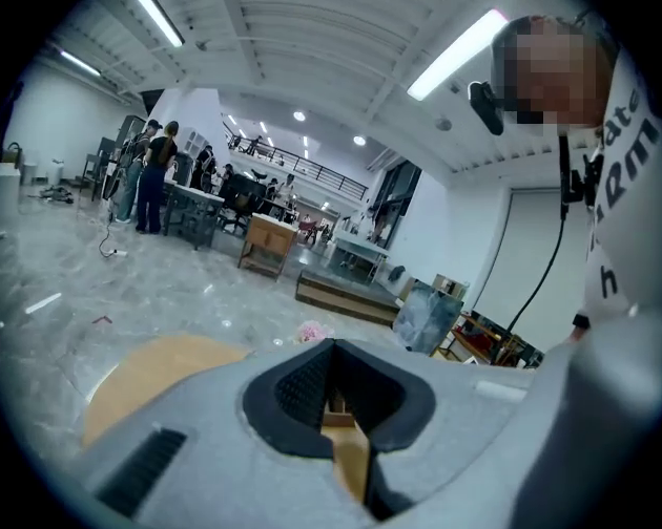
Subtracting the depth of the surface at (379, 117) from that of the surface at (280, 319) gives -44 cm.
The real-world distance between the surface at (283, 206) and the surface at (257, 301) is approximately 271 cm.
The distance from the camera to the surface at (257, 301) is 155 cm.
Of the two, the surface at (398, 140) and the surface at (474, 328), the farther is the surface at (398, 140).
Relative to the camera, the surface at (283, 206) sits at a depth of 355 cm.
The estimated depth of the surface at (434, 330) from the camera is 165 cm.
